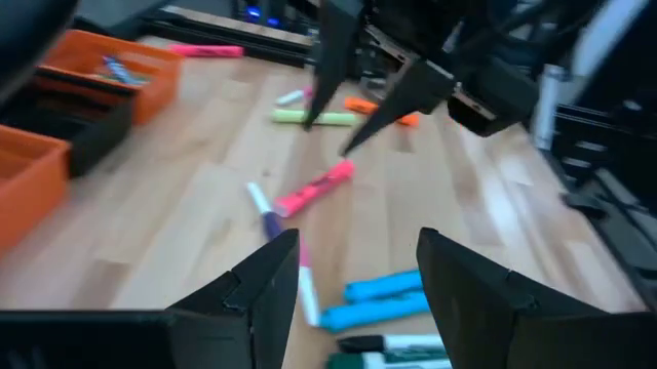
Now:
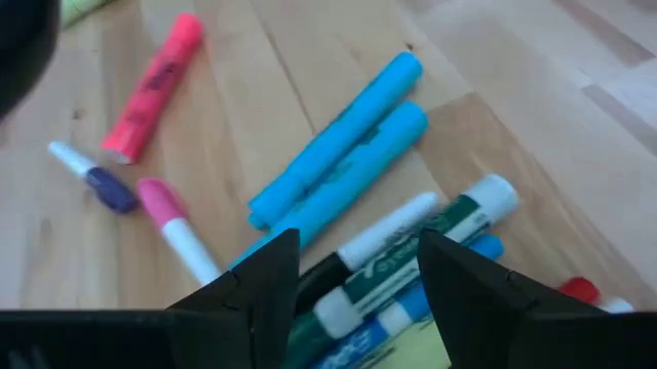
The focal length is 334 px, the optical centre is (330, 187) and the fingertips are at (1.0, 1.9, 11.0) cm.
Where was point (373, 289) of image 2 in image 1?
[397, 363]
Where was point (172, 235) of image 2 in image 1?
[302, 274]
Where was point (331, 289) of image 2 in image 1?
[373, 350]
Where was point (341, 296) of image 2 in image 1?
[379, 357]
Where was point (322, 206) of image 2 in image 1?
[385, 310]
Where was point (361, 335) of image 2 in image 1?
out of view
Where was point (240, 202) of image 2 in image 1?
[339, 280]
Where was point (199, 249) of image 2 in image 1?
[313, 291]
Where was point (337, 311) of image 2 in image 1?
[376, 363]
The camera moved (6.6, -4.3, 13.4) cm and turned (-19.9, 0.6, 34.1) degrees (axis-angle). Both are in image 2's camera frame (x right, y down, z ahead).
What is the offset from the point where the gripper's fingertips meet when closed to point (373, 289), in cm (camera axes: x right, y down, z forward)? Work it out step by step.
In image 1: (397, 363)
Lens distortion: small
With the camera's turn undone = (397, 363) rotated by (19.9, -0.6, -34.1) degrees = (436, 181)
Parallax in y = 181 - 289 = -108 px
Pixels from centre = 181 - 187 = -6 px
Depth = (focal length * move down - pixels from centre * move ahead) / parallax = (334 * (-4.3) - (-6) * 13.4) / (-108) = (-1436.2 - (-80.4)) / (-108) = -1355.8 / (-108) = 12.6 cm
Right of the camera = (x - centre x) * depth / focal length = (373 - 330) * 12.6 / 334 = 1.6 cm
Down from the camera = (y - centre y) * depth / focal length = (289 - 187) * 12.6 / 334 = 3.8 cm
From the fingertips = (right, down, depth) - fingertips = (1.6, 3.8, 12.6) - (1.0, 1.9, 11.0) = (0.6, 1.9, 1.6) cm
Would closing now pinch that exact spot? no
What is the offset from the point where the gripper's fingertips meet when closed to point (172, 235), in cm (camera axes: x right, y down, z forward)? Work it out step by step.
In image 1: (302, 274)
Lens distortion: small
With the camera's turn undone = (302, 274) rotated by (19.9, -0.6, -34.1) degrees = (318, 164)
Parallax in x = 318 - 172 = 146 px
Pixels from centre = 318 - 330 = -12 px
Depth = (focal length * move right - pixels from centre * move ahead) / parallax = (334 * 6.6 - (-12) * 13.4) / 146 = (2204.4 - (-160.8)) / 146 = 2365.2 / 146 = 16.2 cm
Right of the camera = (x - centre x) * depth / focal length = (172 - 330) * 16.2 / 334 = -7.7 cm
Down from the camera = (y - centre y) * depth / focal length = (235 - 187) * 16.2 / 334 = 2.3 cm
From the fingertips = (right, down, depth) - fingertips = (-7.7, 2.3, 16.2) - (1.0, 1.9, 11.0) = (-8.7, 0.4, 5.2) cm
Would closing now pinch that exact spot? no
